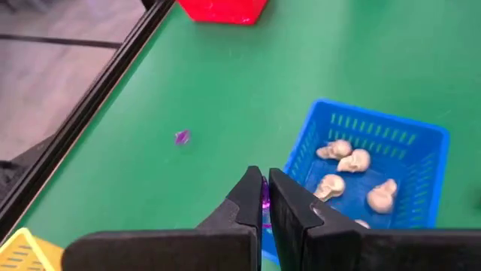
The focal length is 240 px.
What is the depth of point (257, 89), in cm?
34.6
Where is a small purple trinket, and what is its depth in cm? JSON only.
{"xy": [183, 135], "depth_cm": 33.0}
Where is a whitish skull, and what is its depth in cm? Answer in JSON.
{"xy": [331, 187], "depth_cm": 23.5}
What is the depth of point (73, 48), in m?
2.021
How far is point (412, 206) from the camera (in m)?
0.213
